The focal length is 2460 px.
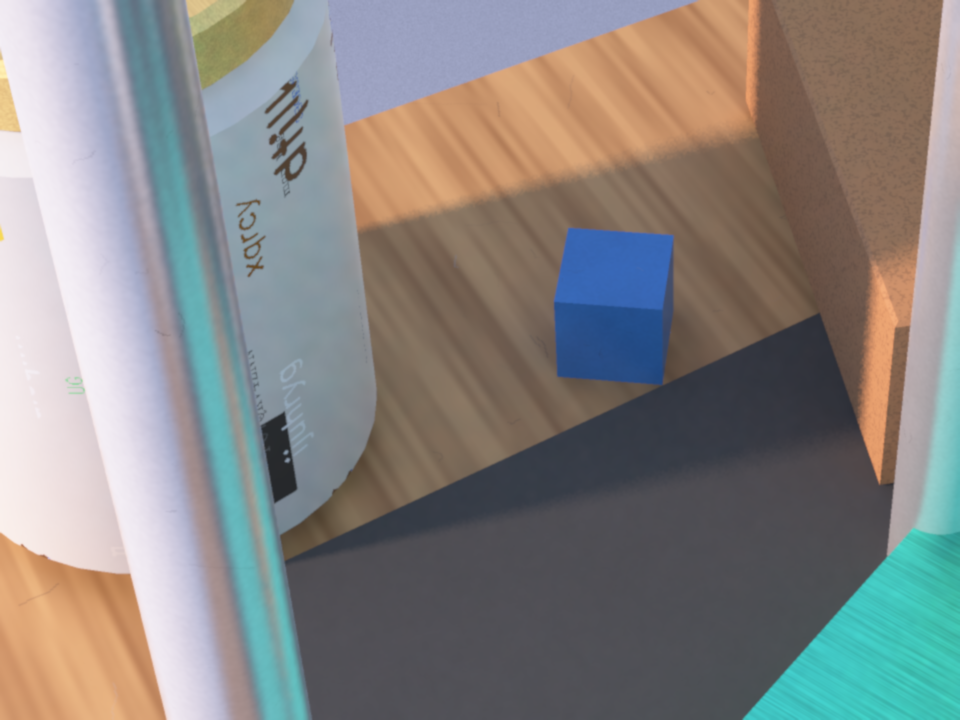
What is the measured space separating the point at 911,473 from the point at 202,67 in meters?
0.15

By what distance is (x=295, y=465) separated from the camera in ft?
1.54

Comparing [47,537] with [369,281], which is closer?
[47,537]

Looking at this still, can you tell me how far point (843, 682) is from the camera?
0.43 m

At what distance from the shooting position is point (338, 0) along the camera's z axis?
0.74 metres

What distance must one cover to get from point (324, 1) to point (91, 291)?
8.17 inches

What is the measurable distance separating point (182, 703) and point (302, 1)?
179 millimetres

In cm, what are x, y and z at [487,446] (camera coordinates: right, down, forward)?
(0.2, 1.8, 49.9)

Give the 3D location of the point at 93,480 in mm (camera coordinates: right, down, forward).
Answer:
(-71, 22, 454)

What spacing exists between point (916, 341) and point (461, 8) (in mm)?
361

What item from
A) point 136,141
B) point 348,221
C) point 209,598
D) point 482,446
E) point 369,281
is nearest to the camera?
point 136,141

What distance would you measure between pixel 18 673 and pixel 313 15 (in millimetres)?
139

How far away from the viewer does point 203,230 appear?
0.23m

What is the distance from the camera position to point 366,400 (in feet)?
1.60

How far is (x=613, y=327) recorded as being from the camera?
49.8 centimetres

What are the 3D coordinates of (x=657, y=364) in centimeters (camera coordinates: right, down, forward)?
(3.6, 0.1, 50.4)

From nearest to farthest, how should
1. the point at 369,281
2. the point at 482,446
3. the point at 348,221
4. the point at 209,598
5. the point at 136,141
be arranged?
the point at 136,141 < the point at 209,598 < the point at 348,221 < the point at 482,446 < the point at 369,281

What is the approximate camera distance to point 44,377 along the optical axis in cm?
43.5

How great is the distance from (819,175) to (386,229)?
0.10 m

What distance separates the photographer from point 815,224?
509 mm

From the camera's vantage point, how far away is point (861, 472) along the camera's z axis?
48.7cm

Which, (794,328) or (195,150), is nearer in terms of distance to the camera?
(195,150)

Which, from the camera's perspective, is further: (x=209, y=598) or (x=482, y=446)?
(x=482, y=446)
